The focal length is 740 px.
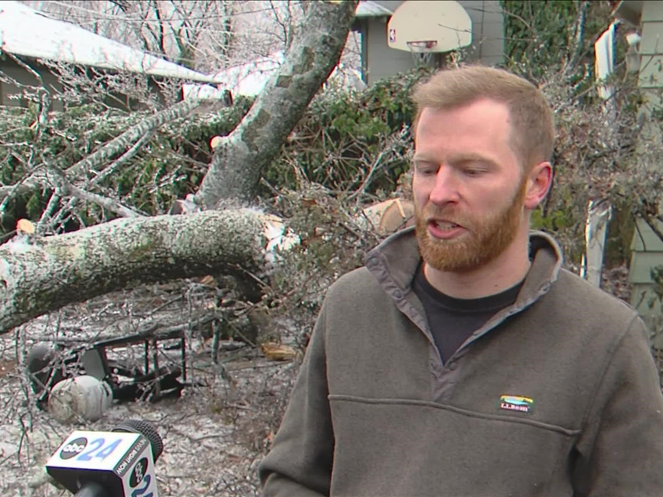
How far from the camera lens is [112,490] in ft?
4.01

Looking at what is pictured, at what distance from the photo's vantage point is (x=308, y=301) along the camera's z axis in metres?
3.78

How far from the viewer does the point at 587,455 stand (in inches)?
56.5

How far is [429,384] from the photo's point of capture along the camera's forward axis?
5.00 ft

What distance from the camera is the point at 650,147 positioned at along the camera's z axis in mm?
4015

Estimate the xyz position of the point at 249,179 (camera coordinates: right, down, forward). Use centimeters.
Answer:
(-60, -51, 541)

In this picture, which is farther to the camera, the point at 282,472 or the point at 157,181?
the point at 157,181

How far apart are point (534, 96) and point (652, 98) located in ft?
13.6

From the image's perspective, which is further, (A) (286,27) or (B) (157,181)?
(A) (286,27)

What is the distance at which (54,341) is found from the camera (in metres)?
4.41

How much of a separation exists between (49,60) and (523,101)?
5.55 meters

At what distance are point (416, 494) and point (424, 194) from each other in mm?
622

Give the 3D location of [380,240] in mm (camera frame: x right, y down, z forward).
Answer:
(244, -40, 3660)

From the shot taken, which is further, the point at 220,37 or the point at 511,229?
the point at 220,37

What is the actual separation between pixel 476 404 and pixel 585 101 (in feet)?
15.4

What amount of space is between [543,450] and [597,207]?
2956mm

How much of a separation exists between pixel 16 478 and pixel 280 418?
152 centimetres

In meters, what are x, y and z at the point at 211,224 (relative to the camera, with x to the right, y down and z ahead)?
(-0.71, -0.14, 4.35)

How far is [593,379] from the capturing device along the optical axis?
142 cm

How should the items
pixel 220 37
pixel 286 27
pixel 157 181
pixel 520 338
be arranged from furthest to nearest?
pixel 220 37
pixel 286 27
pixel 157 181
pixel 520 338

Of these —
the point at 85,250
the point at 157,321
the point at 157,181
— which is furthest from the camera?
the point at 157,181

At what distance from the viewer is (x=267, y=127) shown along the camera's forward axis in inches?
211

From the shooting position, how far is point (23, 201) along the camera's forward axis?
850cm
